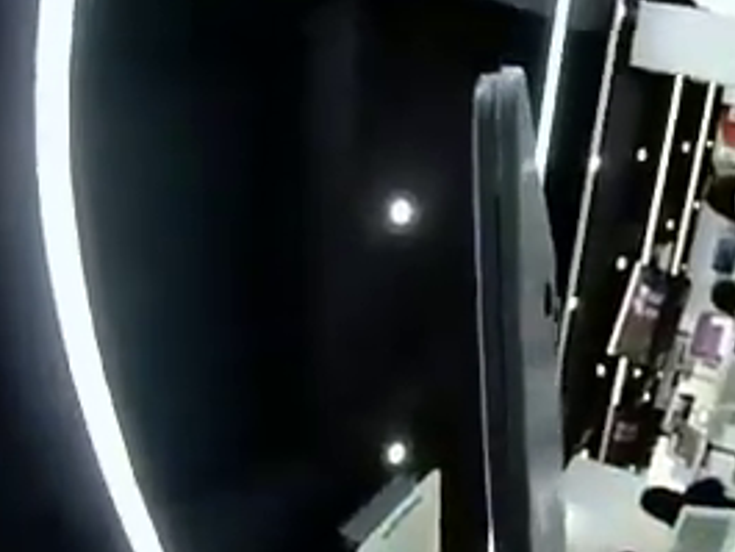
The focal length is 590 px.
Please tell me the depth of point (600, 295) as seen from the camera. (Unit: m) 6.02m
If you measured from the camera, would point (661, 348) or point (153, 181) be closer? point (153, 181)
nearer the camera? point (373, 337) or point (173, 156) point (173, 156)
What's the distance to point (237, 276) from the camera position (m)? 2.86m
Depth estimate for point (325, 328), please. (Unit: m) 3.39m
Measure how far point (661, 348) and point (153, 181) are from each other. (Unit: m) 3.03m
